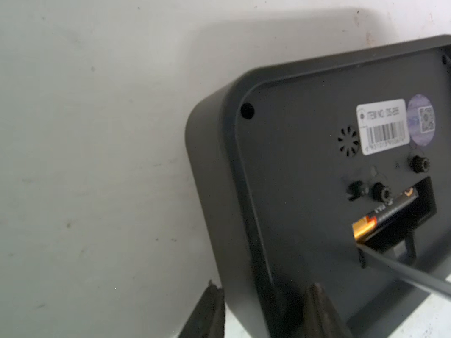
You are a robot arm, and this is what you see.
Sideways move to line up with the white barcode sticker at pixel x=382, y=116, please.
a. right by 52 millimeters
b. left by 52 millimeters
a
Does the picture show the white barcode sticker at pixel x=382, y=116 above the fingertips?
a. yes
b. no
a
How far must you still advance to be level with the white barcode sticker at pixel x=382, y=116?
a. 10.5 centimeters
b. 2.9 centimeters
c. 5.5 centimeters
c
